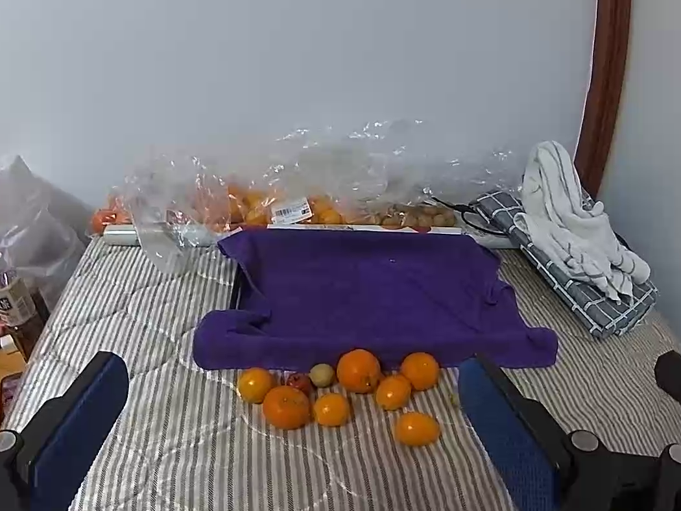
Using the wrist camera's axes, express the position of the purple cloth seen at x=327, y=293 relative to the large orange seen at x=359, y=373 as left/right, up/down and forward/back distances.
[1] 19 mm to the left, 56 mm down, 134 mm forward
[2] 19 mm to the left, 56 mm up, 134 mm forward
[2]
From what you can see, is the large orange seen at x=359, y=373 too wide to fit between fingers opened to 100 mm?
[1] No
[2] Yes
[1]
